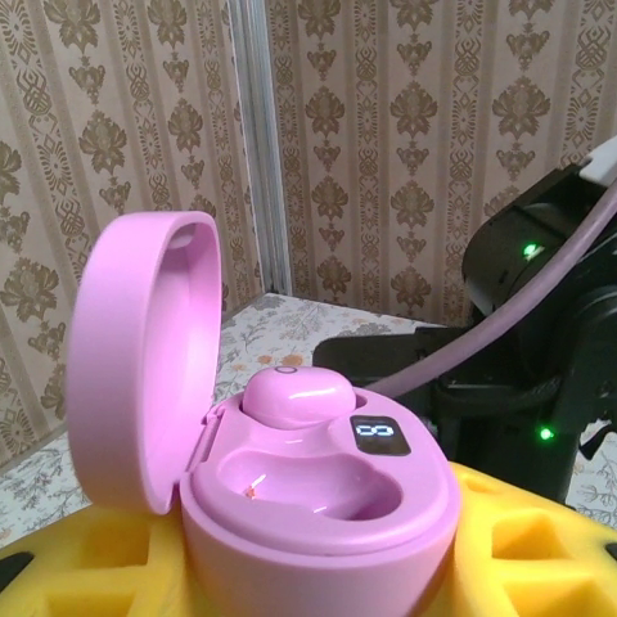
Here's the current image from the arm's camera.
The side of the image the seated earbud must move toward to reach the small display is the right.
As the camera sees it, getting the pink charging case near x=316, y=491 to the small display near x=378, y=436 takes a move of 10 millimeters right, 6 millimeters up and 9 millimeters forward.
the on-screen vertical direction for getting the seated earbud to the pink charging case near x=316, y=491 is down
